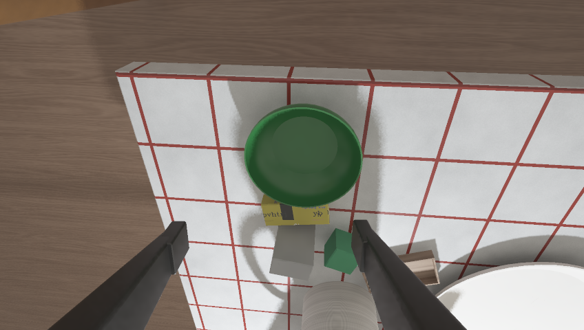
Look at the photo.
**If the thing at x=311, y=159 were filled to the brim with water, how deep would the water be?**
About 2.3 cm

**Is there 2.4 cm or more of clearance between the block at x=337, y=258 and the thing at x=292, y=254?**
No

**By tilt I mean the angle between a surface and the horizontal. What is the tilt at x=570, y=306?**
About 0°

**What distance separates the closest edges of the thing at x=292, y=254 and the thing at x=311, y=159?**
About 3.6 cm

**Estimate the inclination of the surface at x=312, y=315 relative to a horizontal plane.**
About 90°

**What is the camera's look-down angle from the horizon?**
About 56°

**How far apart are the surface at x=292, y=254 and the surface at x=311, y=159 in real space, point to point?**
About 8.0 cm

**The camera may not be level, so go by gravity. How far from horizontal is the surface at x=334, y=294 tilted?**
About 90°

